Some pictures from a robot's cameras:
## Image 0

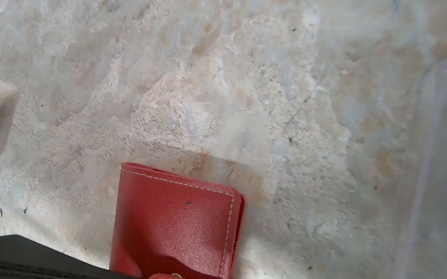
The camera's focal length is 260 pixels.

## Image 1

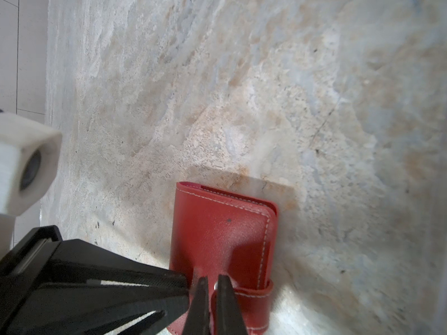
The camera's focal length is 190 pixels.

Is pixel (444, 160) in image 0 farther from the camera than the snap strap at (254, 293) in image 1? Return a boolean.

true

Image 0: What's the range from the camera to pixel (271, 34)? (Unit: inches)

5.3

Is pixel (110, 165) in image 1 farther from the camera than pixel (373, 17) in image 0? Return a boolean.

true

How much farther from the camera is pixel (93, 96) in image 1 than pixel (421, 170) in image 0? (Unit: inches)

6.2

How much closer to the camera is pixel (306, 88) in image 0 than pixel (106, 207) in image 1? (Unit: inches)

4.2

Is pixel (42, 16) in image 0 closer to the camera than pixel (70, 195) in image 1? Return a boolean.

true

